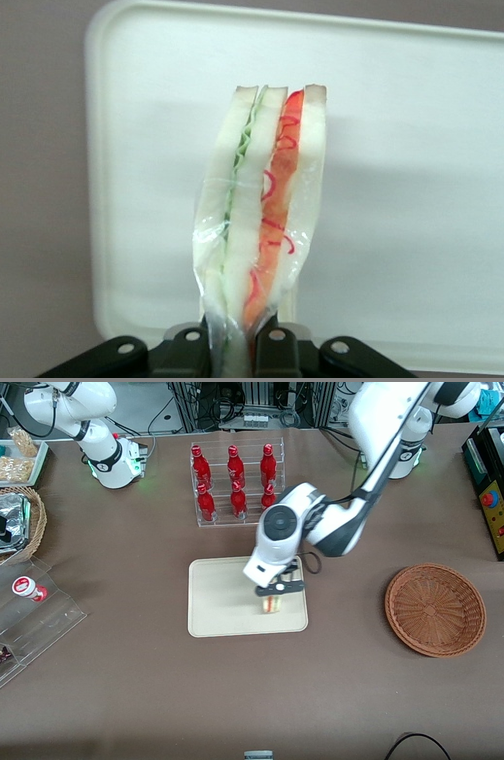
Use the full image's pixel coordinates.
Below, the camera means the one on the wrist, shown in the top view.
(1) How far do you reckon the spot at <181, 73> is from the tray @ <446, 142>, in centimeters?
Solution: Around 19.7cm.
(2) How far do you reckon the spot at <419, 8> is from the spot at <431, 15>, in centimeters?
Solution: Around 1.0cm.
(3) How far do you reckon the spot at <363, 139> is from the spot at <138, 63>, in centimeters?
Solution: Around 16.7cm.
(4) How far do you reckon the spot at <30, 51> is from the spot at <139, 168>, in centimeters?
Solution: Around 10.7cm.
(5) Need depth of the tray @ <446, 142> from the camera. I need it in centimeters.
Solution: Around 26.7cm.
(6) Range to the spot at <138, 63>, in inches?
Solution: Around 10.3in.
